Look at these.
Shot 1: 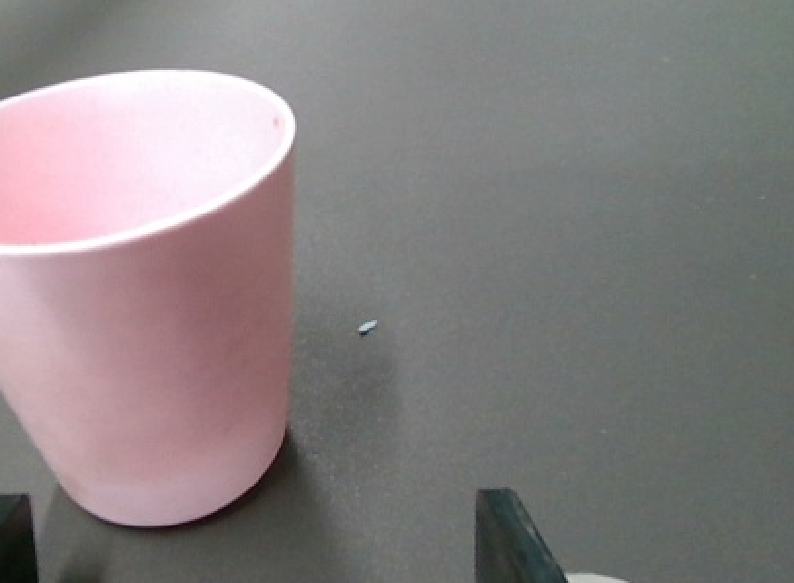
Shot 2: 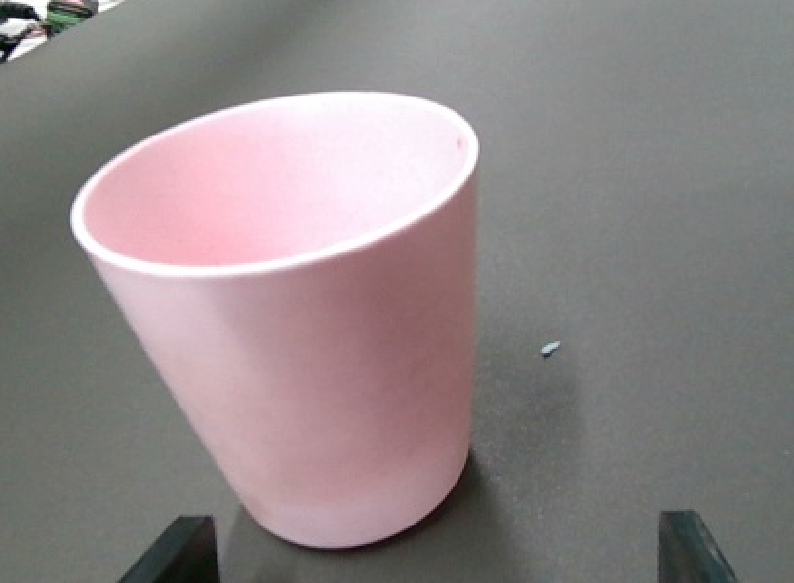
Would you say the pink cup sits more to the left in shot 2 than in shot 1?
no
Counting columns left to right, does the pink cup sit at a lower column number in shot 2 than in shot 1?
no
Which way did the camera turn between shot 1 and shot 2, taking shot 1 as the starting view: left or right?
left
